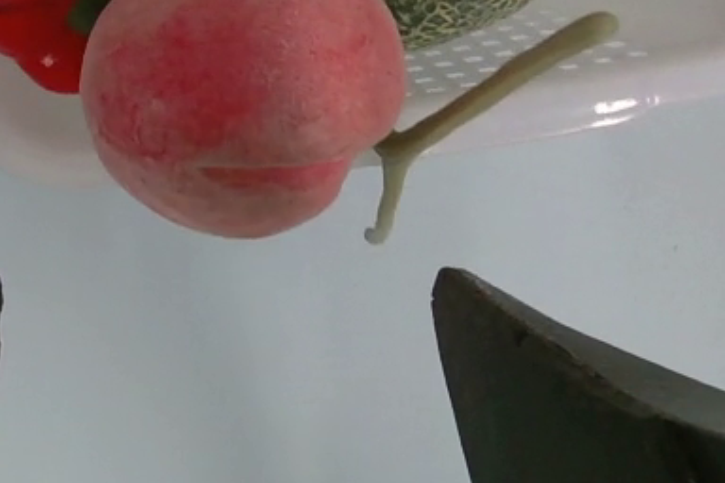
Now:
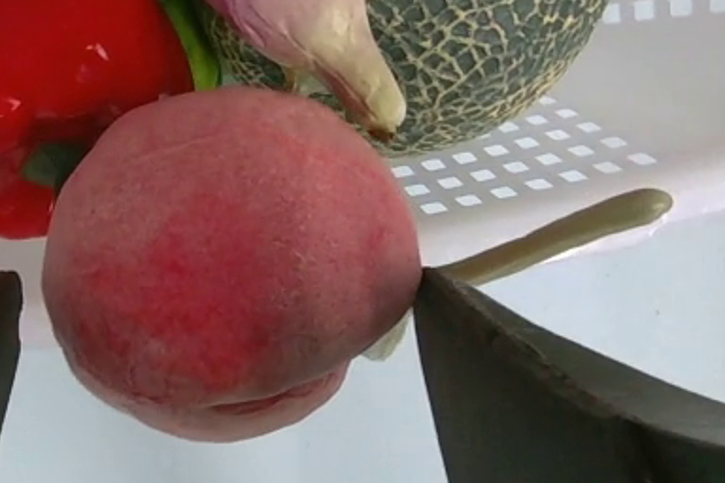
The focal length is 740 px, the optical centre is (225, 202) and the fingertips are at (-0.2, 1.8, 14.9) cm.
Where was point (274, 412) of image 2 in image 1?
[260, 193]
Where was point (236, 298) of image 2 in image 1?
[226, 68]
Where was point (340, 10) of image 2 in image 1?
out of view
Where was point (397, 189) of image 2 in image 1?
[386, 18]
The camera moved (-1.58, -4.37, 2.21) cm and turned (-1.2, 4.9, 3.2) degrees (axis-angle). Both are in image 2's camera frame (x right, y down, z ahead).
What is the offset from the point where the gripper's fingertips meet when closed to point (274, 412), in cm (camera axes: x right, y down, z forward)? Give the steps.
In image 1: (260, 193)
Lens distortion: small
With the camera's turn undone = (260, 193) rotated by (1.2, -4.9, -3.2) degrees = (196, 177)
Parallax in y = 177 - 412 = -235 px
Pixels from centre = 177 - 202 = -25 px
Depth = (focal length * move down - pixels from centre * move ahead) / parallax = (740 * (-4.37) - (-25) * 2.21) / (-235) = (-3233.8 - (-55.25)) / (-235) = -3178.55 / (-235) = 13.5 cm
Right of the camera = (x - centre x) * depth / focal length = (274 - 225) * 13.5 / 740 = 0.9 cm
Down from the camera = (y - centre y) * depth / focal length = (412 - 202) * 13.5 / 740 = 3.8 cm
Offset = (right, down, depth) - fingertips = (0.9, 3.8, 13.5) - (-0.2, 1.8, 14.9) = (1.1, 2.0, -1.4) cm
Between the fingers? maybe
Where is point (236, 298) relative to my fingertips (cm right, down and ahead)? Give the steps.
In image 1: (226, 68)
Lens distortion: small
With the camera's turn undone = (226, 68) rotated by (1.2, -4.9, -3.2) degrees = (154, 53)
Parallax in y = 53 - 298 = -245 px
Pixels from centre = 53 - 202 = -149 px
Depth = (focal length * move down - pixels from centre * move ahead) / parallax = (740 * (-4.37) - (-149) * 2.21) / (-245) = (-3233.8 - (-329.29)) / (-245) = -2904.51 / (-245) = 11.9 cm
Right of the camera = (x - centre x) * depth / focal length = (236 - 225) * 11.9 / 740 = 0.2 cm
Down from the camera = (y - centre y) * depth / focal length = (298 - 202) * 11.9 / 740 = 1.5 cm
Offset = (right, down, depth) - fingertips = (0.2, 1.5, 11.9) - (-0.2, 1.8, 14.9) = (0.4, -0.3, -3.0) cm
Between the fingers? no
